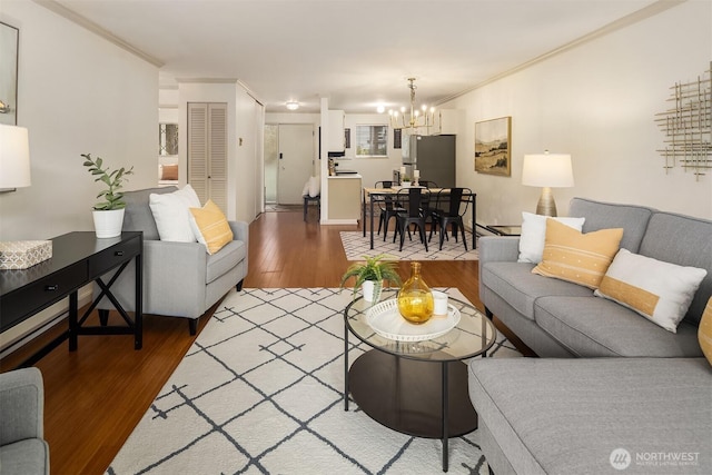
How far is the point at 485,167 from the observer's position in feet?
21.8

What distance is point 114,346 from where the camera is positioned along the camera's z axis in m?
2.72

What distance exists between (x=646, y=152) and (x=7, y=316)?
4175 millimetres

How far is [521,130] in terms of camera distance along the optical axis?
5512mm

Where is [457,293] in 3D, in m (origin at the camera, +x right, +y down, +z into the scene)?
(0.95, 0.52, 3.87)

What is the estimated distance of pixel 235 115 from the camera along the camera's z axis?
6.66 m

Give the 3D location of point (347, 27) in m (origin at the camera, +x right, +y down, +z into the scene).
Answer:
(-0.08, -1.94, 3.85)

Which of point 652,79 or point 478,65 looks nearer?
point 652,79

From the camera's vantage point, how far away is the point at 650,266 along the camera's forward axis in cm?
204

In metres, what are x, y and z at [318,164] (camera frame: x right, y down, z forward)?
(-0.96, -1.89, 10.70)

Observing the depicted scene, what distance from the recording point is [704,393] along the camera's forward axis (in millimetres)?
1318

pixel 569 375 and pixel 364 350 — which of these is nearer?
pixel 569 375

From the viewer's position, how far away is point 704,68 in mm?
2857

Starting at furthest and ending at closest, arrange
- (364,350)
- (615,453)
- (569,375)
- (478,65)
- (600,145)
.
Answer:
1. (478,65)
2. (600,145)
3. (364,350)
4. (569,375)
5. (615,453)

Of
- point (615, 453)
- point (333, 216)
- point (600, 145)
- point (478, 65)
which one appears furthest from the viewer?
point (333, 216)

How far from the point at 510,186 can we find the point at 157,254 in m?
4.74

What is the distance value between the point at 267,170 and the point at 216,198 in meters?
4.61

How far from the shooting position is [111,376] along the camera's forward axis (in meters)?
2.33

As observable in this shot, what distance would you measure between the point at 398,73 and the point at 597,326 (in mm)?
4843

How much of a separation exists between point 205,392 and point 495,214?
207 inches

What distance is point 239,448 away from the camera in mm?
1734

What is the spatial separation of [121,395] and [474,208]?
491 cm

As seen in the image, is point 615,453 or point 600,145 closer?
point 615,453
